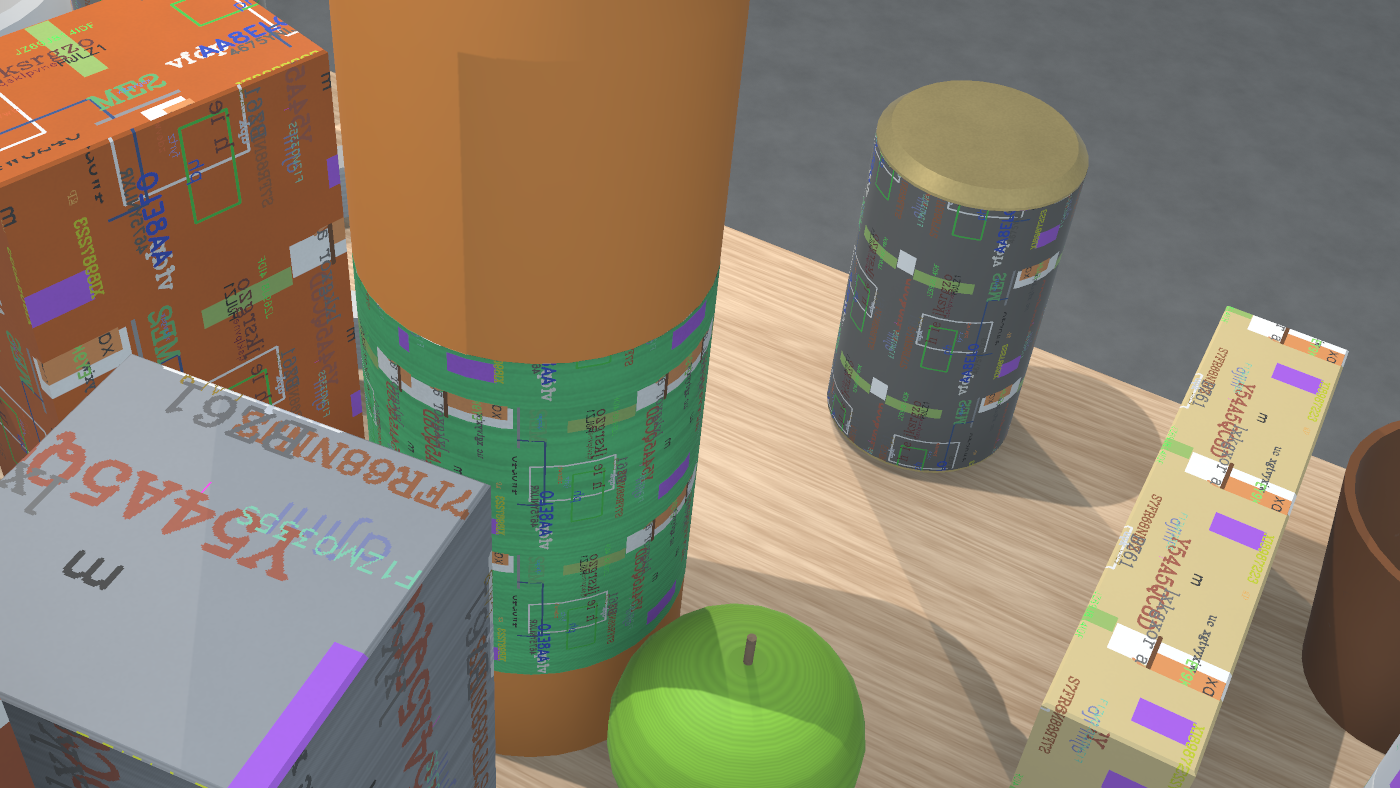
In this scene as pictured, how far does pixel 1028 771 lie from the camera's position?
391 mm

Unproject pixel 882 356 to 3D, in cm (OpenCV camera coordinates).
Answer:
(6.0, -1.2, 52.1)

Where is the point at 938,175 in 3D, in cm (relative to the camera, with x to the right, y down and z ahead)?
(7.1, -6.5, 47.1)

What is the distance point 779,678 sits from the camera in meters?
0.407

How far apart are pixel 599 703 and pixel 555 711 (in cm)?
1.3

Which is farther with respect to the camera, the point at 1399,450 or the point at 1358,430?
the point at 1358,430

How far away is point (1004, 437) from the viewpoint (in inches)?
21.98

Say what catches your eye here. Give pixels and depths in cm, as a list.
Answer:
- can (952, 271): 48.6 cm

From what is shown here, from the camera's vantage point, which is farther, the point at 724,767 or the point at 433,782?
the point at 724,767

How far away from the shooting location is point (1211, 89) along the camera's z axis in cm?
232.0

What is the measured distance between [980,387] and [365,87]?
0.264 metres

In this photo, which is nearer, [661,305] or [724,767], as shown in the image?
[661,305]

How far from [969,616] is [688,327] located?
18.6cm

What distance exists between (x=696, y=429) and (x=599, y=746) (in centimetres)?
11.2

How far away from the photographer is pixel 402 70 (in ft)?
1.007

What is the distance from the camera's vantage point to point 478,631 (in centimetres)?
28.6

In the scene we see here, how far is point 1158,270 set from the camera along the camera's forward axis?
200.0 centimetres

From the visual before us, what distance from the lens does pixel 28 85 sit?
1.333 ft
